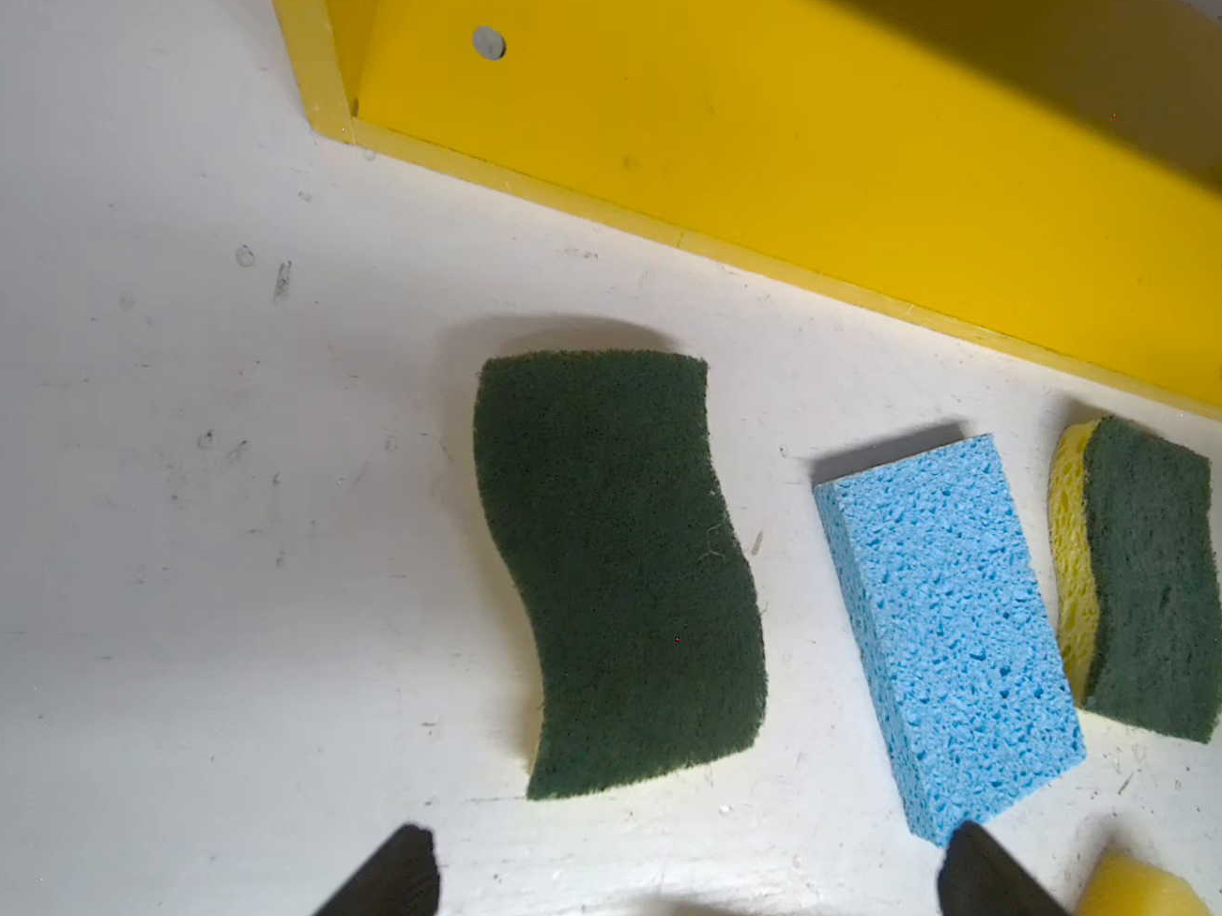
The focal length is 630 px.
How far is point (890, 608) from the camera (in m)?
0.215
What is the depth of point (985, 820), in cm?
21.7
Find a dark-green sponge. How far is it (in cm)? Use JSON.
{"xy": [616, 566], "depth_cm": 17.3}
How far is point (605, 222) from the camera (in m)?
0.208
